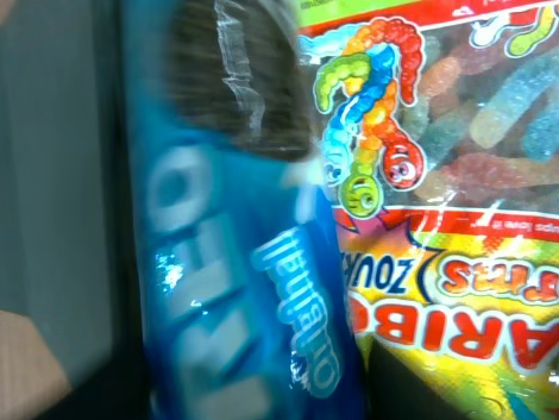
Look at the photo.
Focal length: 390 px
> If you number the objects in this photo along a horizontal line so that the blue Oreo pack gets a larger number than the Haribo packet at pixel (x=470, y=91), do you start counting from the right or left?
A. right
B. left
A.
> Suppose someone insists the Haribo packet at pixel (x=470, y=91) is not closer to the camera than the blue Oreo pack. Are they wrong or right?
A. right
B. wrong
A.
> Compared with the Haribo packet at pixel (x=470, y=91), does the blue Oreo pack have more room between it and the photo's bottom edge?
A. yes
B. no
B.
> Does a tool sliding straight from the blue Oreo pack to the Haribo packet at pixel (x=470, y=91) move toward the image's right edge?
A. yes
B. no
A.
